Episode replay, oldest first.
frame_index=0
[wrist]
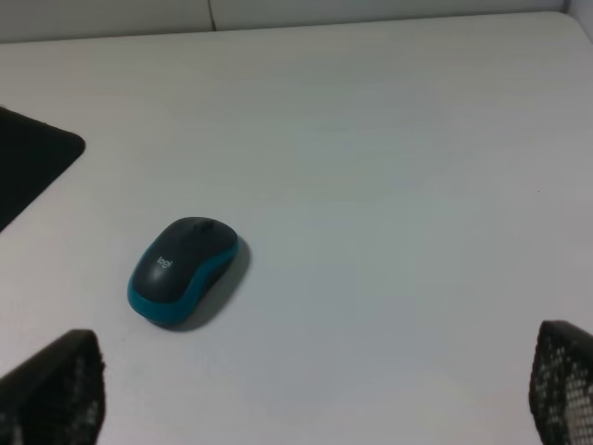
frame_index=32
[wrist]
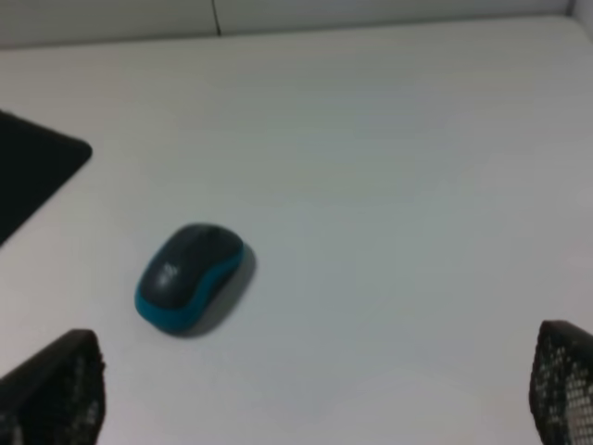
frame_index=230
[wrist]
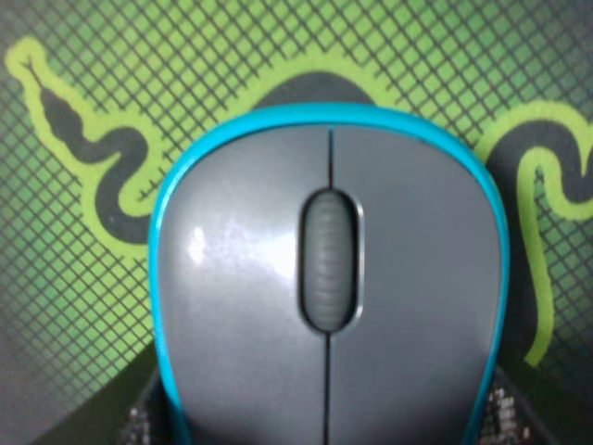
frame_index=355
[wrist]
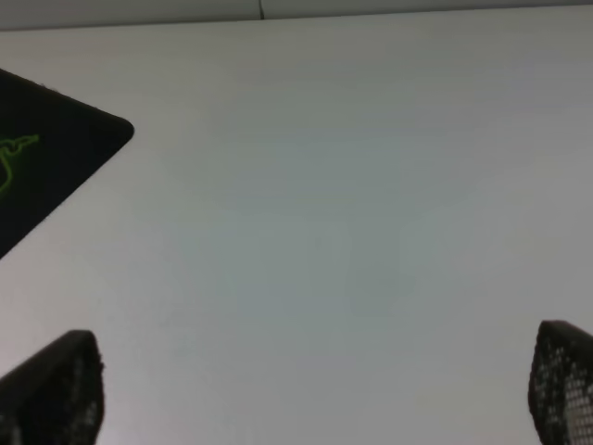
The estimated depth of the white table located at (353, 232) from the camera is 465 mm.
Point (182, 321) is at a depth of 420 mm.
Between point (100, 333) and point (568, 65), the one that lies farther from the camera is point (568, 65).
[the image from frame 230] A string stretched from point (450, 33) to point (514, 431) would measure 91 mm.
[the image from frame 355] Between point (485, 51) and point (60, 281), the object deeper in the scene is point (485, 51).
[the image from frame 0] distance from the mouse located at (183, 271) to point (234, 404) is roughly 98 mm
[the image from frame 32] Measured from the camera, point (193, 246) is 415 mm away.
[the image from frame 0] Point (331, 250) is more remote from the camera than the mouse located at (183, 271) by 61 mm.
